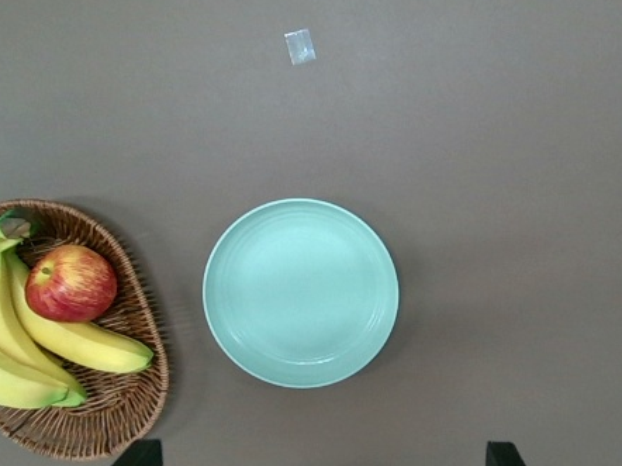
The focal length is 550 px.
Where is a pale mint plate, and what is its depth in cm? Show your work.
Location: (301, 290)
Edge pixels: (204, 293), (397, 293)
Apparent size = 397 − 204 = 193 px
True size ≈ 19.6 cm
Depth = focal length × true size / apparent size = 550 × 19.6 / 193 = 55.9 cm
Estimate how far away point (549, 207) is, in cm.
56.2
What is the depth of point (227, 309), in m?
0.567
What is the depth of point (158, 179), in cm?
55.3
